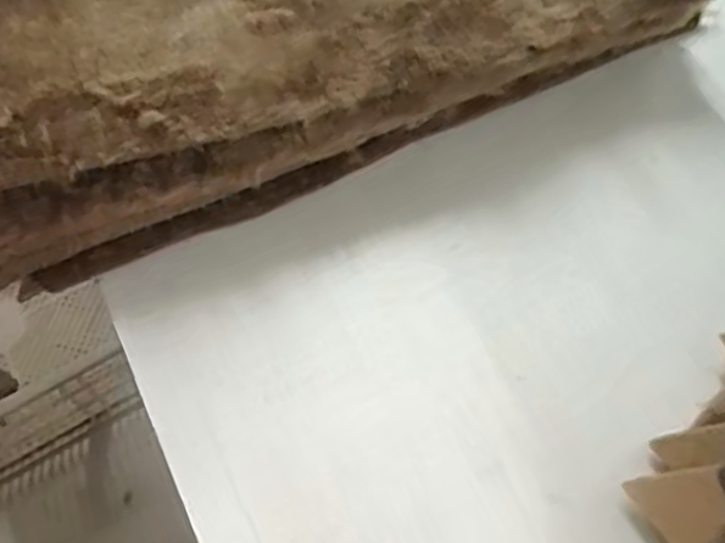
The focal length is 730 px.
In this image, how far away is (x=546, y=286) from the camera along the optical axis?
305mm

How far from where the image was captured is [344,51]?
11.09 inches

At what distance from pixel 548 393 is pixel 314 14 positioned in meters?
0.175

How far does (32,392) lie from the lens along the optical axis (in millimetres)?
813

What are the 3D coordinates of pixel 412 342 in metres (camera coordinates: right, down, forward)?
(0.019, 0.027, 0.293)

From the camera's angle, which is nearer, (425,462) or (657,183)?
(425,462)

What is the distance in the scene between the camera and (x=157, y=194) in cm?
26.9

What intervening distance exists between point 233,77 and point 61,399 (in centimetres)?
71.4

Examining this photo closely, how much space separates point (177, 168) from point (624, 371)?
191 millimetres

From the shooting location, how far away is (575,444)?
0.926ft

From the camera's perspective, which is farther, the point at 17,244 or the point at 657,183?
the point at 657,183

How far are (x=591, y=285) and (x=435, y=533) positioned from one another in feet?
0.386

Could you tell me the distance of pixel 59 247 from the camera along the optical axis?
0.278 metres

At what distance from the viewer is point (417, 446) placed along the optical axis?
0.278m

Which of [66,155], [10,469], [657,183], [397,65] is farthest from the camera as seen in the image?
[10,469]

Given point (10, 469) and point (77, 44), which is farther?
point (10, 469)

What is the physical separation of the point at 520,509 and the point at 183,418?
4.98 inches

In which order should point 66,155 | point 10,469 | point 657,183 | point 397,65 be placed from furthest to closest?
point 10,469 → point 657,183 → point 397,65 → point 66,155

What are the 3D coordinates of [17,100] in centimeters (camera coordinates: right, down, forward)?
(-12.7, -6.3, 25.8)

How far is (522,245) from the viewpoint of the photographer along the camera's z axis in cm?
31.2

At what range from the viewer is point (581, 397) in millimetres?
290

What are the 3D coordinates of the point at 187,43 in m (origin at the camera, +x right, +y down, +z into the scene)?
(-0.069, -0.090, 0.278)

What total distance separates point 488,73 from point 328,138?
0.229ft
